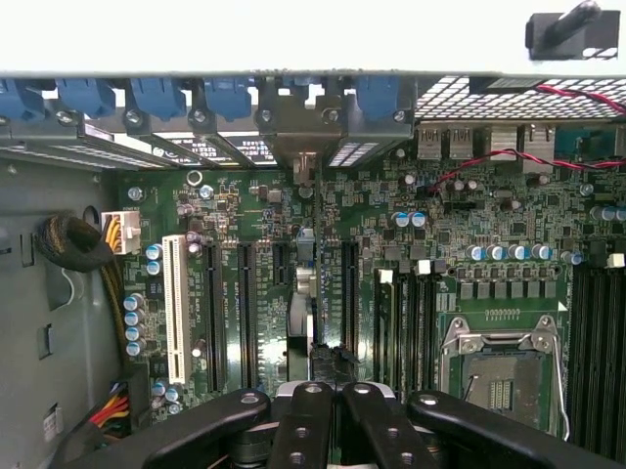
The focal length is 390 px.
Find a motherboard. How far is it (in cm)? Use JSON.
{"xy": [401, 266], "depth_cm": 21.8}
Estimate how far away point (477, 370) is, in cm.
23.9
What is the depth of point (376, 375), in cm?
23.6
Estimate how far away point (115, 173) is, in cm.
22.4
